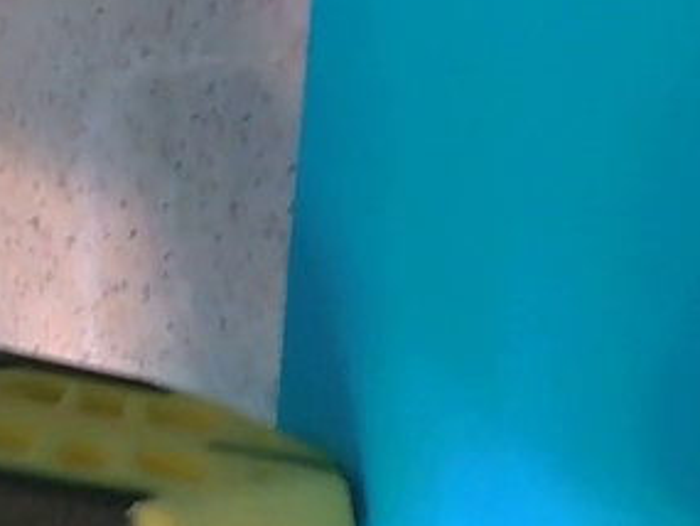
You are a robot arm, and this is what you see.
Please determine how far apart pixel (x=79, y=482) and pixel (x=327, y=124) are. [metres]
0.07 m.
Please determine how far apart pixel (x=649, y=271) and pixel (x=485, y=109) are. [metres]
0.03 m.
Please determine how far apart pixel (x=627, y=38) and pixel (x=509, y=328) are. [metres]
0.04 m.
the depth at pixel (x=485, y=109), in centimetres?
13 cm.
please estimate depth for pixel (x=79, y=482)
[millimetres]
120 mm.
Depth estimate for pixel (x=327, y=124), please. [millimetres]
158 mm.
